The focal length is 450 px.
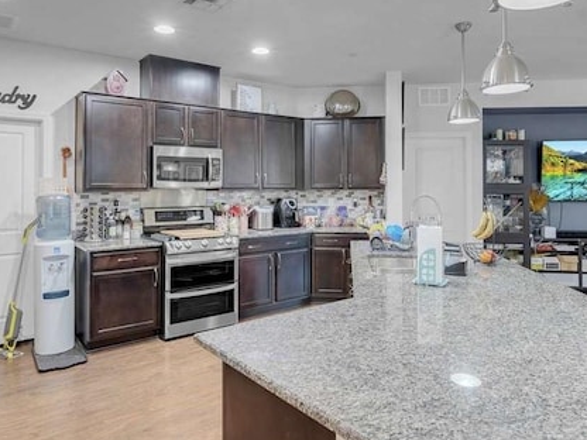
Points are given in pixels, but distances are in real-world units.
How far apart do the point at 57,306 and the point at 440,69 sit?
4408 millimetres

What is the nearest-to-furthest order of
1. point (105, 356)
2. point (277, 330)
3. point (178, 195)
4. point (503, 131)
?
point (277, 330) → point (105, 356) → point (178, 195) → point (503, 131)

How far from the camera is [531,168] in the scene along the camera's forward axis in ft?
19.9

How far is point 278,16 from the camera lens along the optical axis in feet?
11.1

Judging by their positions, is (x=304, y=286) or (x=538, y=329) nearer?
(x=538, y=329)

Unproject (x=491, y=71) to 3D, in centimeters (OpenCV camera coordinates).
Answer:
(104, -78, 234)

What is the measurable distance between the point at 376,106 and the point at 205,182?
240 centimetres

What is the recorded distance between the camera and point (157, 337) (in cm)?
412

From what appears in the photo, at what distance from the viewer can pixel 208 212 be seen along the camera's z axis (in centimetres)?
489

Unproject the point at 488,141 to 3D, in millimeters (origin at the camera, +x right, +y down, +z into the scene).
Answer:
(2413, -970, 5532)

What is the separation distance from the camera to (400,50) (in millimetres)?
4199

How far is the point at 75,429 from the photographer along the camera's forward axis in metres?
2.57

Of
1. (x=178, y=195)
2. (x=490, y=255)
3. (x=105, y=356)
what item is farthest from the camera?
(x=178, y=195)

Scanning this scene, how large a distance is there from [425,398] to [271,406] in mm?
469

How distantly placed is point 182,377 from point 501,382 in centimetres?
266

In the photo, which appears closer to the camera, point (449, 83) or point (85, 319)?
point (85, 319)

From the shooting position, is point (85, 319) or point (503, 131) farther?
point (503, 131)

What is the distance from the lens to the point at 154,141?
4.25m

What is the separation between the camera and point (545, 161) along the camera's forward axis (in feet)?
19.7

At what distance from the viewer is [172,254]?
13.2ft

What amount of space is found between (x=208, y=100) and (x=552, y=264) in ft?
15.5

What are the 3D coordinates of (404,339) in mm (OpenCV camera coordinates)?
(354, 380, 1440)

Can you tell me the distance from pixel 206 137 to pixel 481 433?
13.6 feet
